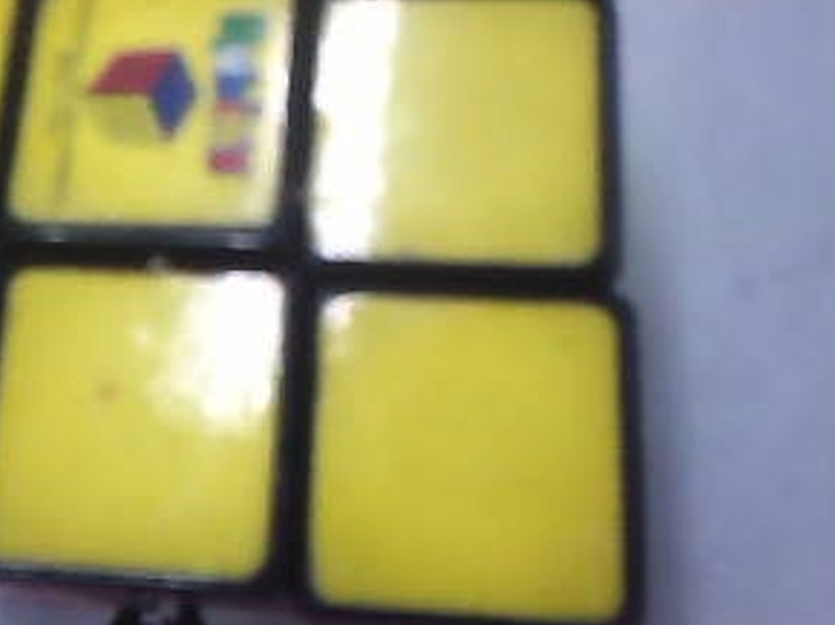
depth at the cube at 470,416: 2.9 inches
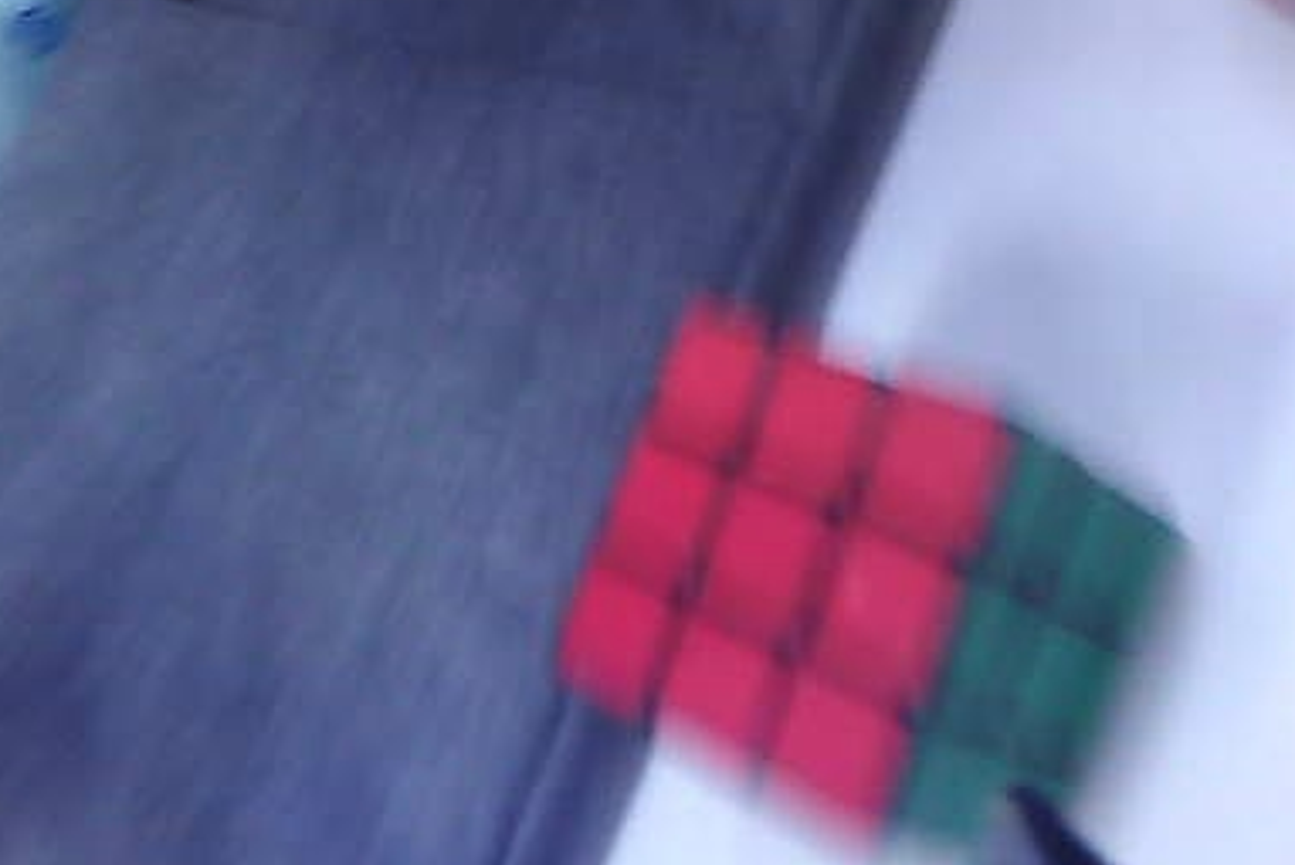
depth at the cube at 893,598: 7.6 inches
